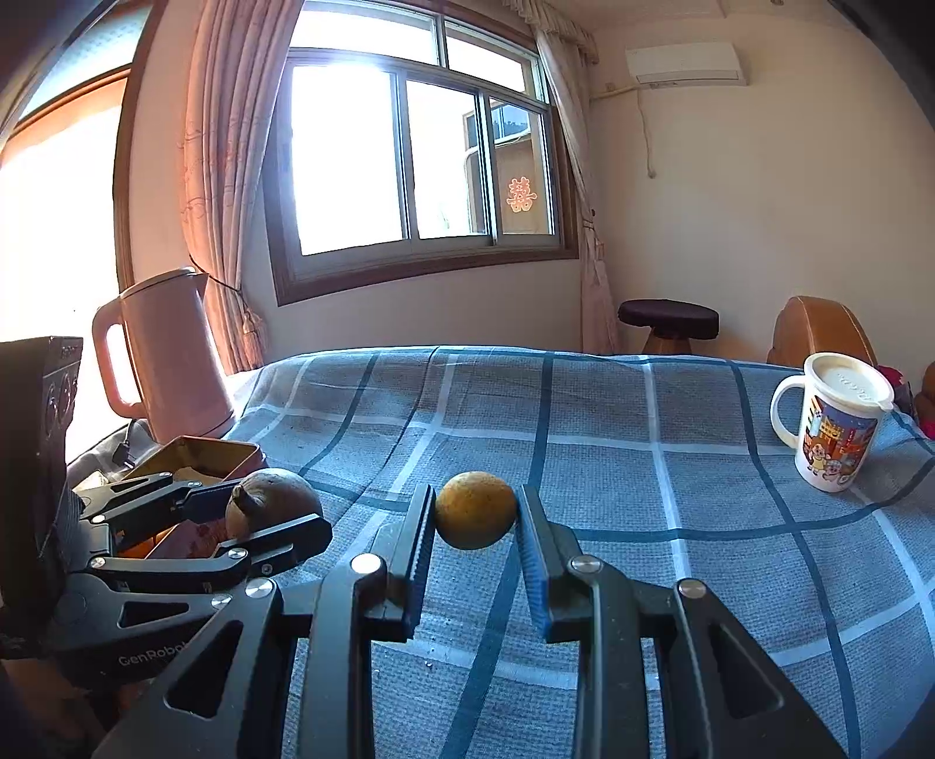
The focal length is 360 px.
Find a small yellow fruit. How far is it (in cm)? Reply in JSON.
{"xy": [475, 509], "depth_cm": 10.4}
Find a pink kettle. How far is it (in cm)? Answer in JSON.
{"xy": [168, 356], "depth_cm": 32.8}
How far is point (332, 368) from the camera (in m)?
0.43
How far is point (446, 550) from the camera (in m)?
0.21
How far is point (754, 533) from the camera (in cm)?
18.0
